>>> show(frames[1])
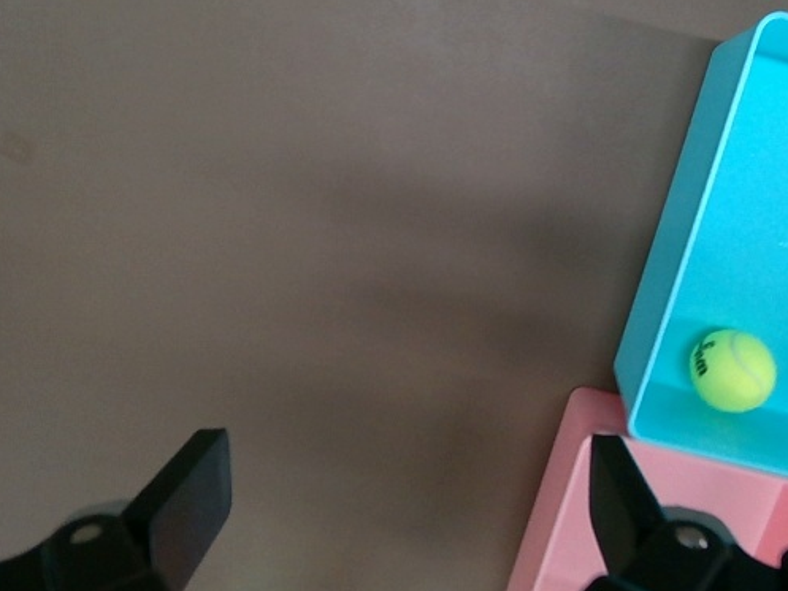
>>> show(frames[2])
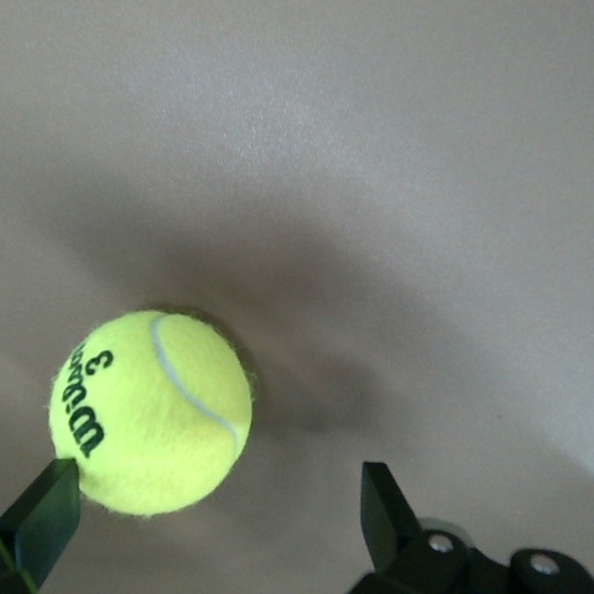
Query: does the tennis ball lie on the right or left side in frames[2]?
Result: left
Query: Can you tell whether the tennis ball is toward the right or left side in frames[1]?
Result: right
